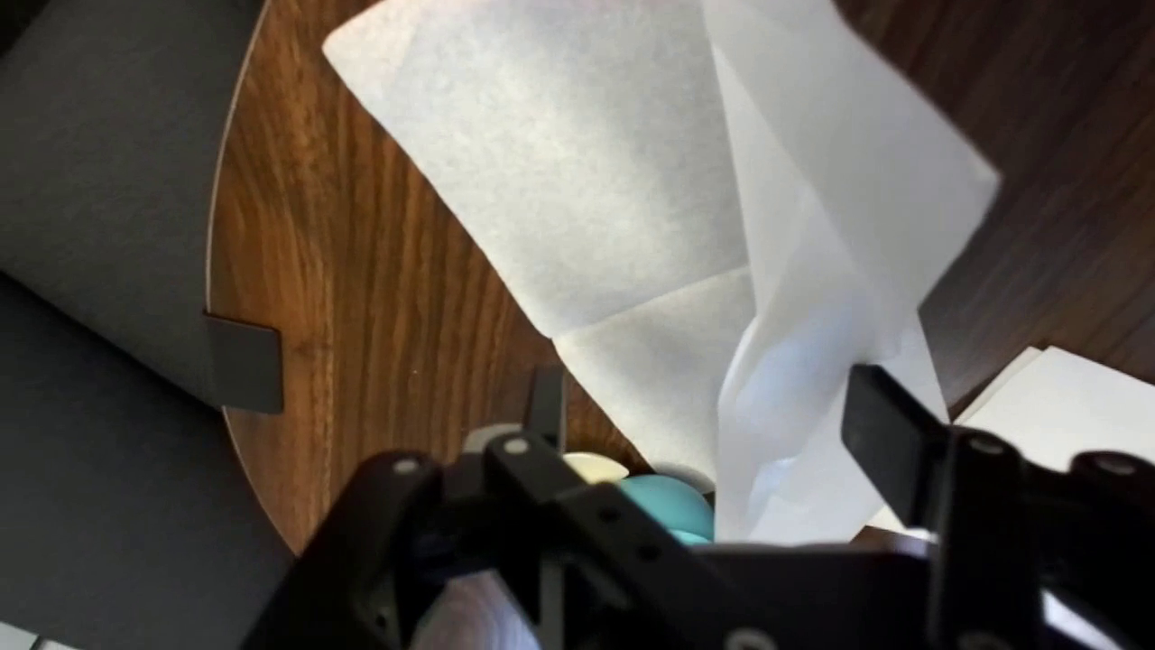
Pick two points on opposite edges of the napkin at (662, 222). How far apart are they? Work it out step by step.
True size ~ 13.5 cm
Endpoints: (540, 331), (865, 42)
Size in pixels = sqrt((865 - 540)**2 + (331 - 42)**2) = 435 px
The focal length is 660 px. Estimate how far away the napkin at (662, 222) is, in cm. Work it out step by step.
Distance = focal length * true size / size in pixels = 660 * 13.5 / 435 = 20.5 cm
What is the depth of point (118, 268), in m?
1.049
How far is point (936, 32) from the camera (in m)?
0.170
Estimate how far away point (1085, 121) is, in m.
0.184
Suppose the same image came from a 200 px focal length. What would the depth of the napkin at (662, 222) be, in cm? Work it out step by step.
Distance = focal length * true size / size in pixels = 200 * 13.5 / 435 = 6.2 cm
